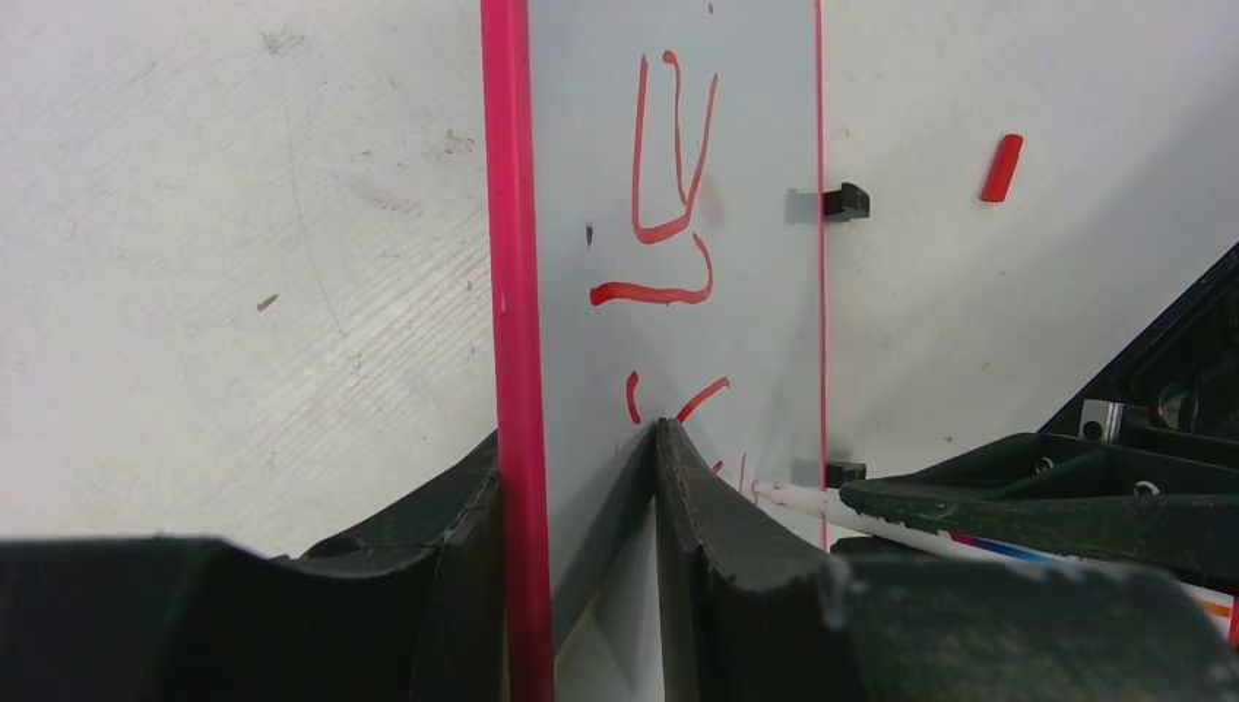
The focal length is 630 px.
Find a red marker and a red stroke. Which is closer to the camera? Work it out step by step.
Red marker: pixel (1008, 146), depth ≈ 36.9 cm
Red stroke: pixel (612, 291), depth ≈ 12.6 cm
Comparison: 12.6 < 36.9
Closer to the camera: red stroke
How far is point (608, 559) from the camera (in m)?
0.125
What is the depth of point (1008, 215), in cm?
37.8
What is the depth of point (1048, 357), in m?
0.388
